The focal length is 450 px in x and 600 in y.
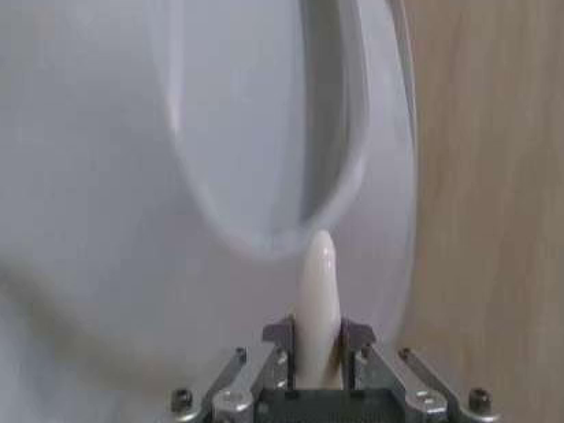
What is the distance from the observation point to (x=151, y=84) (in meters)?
0.211

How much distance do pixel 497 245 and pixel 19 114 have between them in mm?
620

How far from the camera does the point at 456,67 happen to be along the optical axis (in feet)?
2.433

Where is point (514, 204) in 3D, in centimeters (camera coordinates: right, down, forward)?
(33.8, -0.7, 63.0)

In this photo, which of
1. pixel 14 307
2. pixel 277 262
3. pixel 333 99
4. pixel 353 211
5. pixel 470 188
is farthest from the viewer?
pixel 470 188

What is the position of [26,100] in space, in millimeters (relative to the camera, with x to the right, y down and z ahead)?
(-102, -33, 180)

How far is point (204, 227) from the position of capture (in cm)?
24.7

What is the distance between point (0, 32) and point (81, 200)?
0.060 meters

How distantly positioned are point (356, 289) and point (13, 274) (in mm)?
237

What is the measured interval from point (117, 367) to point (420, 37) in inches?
28.33

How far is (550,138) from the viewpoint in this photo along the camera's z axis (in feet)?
2.027

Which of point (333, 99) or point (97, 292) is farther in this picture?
point (333, 99)

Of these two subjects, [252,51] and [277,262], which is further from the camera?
[252,51]

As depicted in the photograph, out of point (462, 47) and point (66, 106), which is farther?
point (462, 47)

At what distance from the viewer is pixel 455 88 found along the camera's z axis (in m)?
0.734

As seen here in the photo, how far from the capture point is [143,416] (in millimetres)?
272

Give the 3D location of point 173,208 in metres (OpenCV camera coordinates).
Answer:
(-0.056, -0.001, 0.232)

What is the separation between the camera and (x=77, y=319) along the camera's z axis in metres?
0.225

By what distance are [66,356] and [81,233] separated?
0.053 meters

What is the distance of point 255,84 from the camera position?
365 mm

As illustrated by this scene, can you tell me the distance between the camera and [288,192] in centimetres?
39.0

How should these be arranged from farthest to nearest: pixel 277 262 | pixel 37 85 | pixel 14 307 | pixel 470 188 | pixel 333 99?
1. pixel 470 188
2. pixel 333 99
3. pixel 277 262
4. pixel 14 307
5. pixel 37 85

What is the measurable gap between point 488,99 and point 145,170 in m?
0.631
